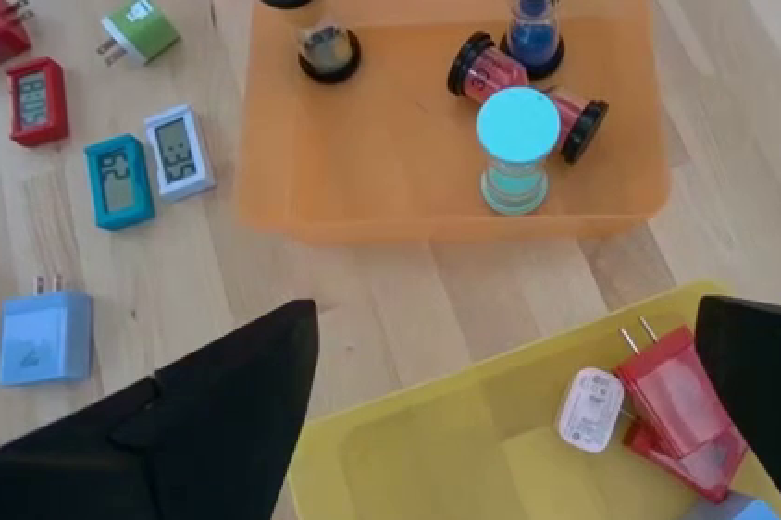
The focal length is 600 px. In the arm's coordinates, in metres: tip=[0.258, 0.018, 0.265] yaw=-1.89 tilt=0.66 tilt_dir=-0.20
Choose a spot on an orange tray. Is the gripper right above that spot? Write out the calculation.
Orange tray: pixel (422, 171)
Going straight down, the gripper lands at: (515, 384)
Offset right in the image ≈ -0.061 m
Offset up in the image ≈ 0.144 m
Image right, in the arm's axes = (cos(yaw), sin(yaw)) = (cos(-1.89), sin(-1.89)) = (-0.314, -0.949)
Image up, in the arm's axes = (-sin(yaw), cos(yaw)) = (0.949, -0.314)
Move = offset right * image right + offset up * image up = -0.061 * (-0.314, -0.949) + 0.144 * (0.949, -0.314) = (0.156, 0.013) m
Target = tip + move = (0.258, 0.018) + (0.156, 0.013) = (0.414, 0.031) m
Distance to move = sqrt(0.156^2 + 0.013^2) = 0.157 m
Lined up (within 0.02 m)? 0.157 >= 0.02, so no
